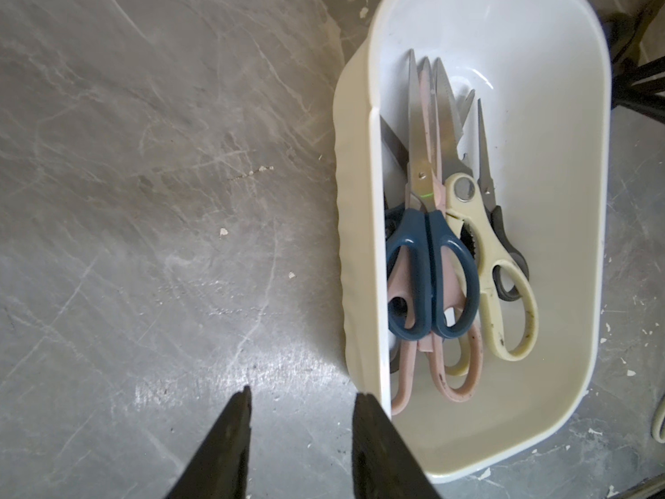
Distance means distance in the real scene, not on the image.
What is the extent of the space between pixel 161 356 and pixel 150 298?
3.3 centimetres

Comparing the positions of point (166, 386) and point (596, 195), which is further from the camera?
point (596, 195)

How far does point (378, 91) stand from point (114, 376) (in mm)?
190

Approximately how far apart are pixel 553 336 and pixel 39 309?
309 mm

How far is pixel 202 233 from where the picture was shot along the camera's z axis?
0.539 feet

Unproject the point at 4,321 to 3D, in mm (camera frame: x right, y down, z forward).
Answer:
(-160, 33, 129)

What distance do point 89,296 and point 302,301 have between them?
0.119 m

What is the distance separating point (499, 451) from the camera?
7.37 inches

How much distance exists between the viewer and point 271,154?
17.6 cm

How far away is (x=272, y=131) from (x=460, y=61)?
0.136 metres

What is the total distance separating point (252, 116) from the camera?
6.63 inches

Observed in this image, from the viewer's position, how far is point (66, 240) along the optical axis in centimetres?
13.6

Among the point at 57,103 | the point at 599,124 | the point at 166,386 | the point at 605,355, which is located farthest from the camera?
the point at 605,355

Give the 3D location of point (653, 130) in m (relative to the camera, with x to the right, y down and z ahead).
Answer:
(0.319, -0.113, 0.338)

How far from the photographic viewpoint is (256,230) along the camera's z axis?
17.7cm

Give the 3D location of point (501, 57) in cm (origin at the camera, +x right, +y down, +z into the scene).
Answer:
(10.9, -11.8, 20.8)

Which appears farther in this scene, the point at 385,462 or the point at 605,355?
the point at 605,355

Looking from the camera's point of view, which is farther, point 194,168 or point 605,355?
point 605,355

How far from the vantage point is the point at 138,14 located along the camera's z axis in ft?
0.454

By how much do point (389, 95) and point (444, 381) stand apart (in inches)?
6.70

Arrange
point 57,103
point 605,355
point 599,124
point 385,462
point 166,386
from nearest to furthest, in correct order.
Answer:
point 385,462 → point 57,103 → point 166,386 → point 599,124 → point 605,355

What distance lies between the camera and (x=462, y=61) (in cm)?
21.0

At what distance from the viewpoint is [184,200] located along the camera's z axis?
158mm
